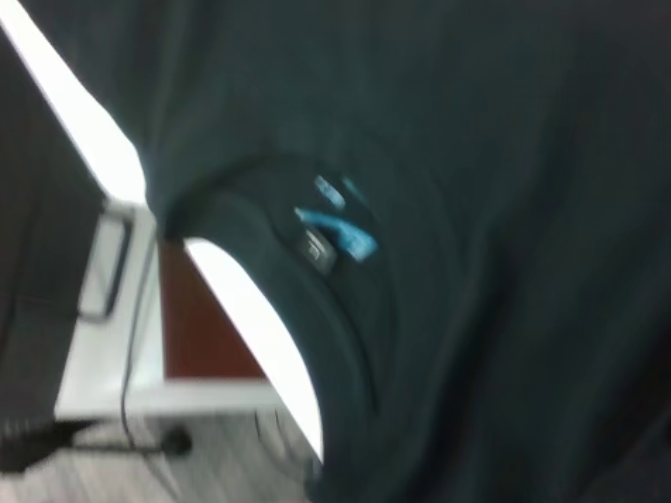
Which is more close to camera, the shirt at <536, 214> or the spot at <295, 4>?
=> The shirt at <536, 214>
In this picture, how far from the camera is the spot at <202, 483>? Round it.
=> Around 1.01 meters
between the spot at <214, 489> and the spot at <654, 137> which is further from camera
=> The spot at <214, 489>
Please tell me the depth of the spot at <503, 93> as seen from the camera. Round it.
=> Around 0.28 meters
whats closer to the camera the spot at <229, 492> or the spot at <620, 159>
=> The spot at <620, 159>
